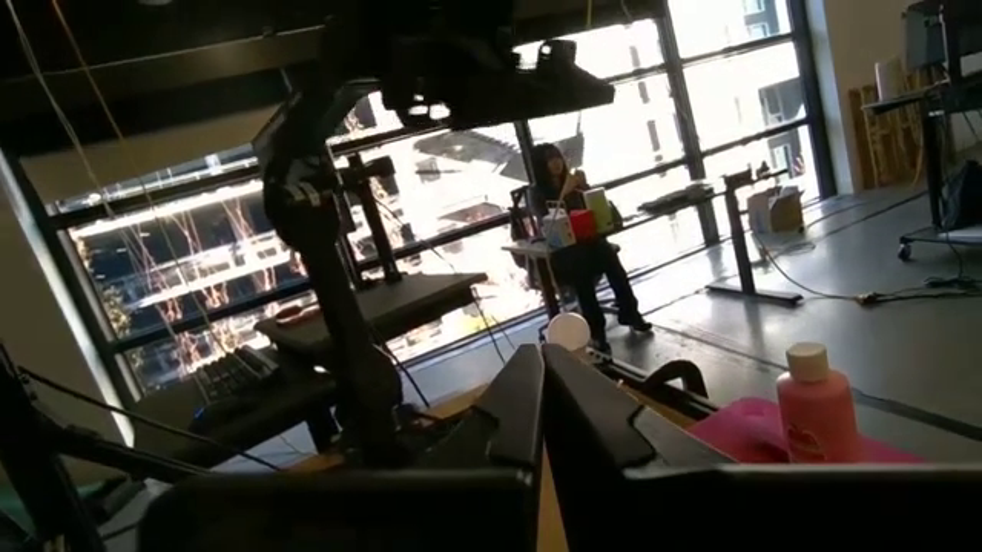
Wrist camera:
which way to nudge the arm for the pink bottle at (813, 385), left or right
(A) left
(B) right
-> B
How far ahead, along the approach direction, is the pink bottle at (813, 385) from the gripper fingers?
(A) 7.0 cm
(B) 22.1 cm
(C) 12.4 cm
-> B
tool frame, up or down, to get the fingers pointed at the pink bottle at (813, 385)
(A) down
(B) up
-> A
